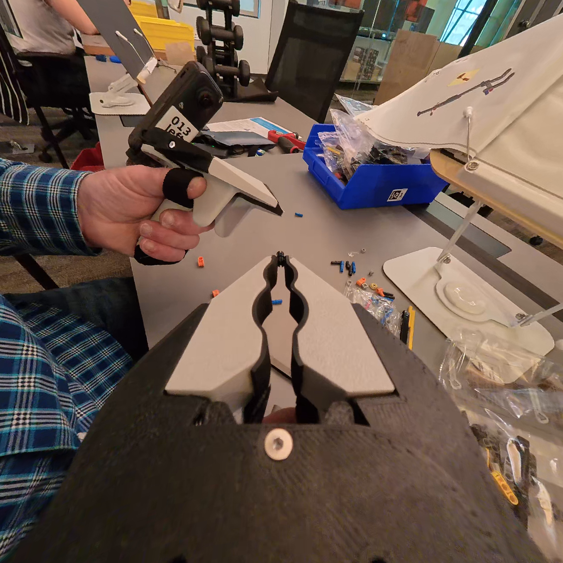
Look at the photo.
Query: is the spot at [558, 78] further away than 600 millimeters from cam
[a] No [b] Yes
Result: a
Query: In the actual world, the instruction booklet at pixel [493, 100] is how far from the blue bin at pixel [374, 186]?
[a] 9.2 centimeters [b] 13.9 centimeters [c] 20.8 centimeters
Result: c
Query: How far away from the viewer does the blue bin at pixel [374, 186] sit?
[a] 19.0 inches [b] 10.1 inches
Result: a
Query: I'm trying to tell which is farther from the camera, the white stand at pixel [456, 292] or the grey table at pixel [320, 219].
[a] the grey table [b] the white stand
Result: a
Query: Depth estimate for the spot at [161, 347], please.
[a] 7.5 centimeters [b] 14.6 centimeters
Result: a
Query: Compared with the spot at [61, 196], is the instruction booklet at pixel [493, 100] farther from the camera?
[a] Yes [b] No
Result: a
